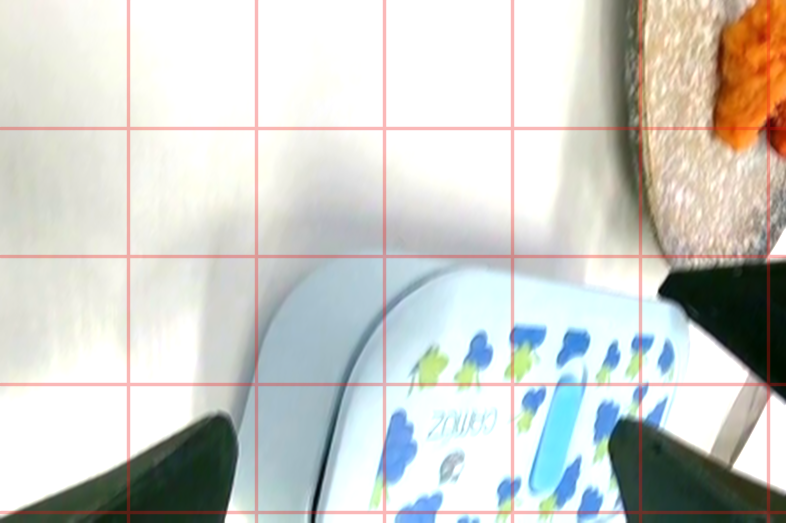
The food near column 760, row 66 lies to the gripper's right.
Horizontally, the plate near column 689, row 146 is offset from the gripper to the right.
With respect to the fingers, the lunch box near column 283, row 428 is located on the left.
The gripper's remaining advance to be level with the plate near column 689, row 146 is 21cm.
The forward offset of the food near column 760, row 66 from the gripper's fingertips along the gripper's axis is 23cm.
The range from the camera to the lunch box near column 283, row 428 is 17cm.
